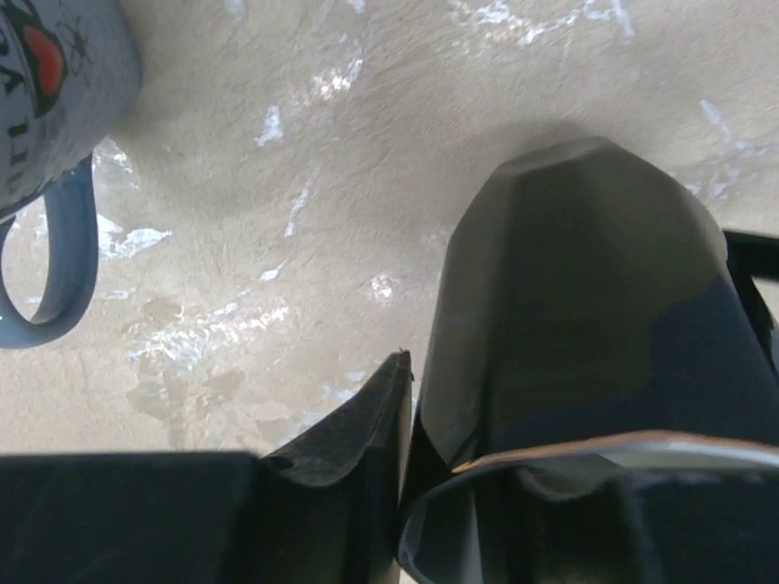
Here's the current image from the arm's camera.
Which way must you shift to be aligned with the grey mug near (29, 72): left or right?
left

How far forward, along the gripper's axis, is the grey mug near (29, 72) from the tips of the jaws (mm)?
7 mm

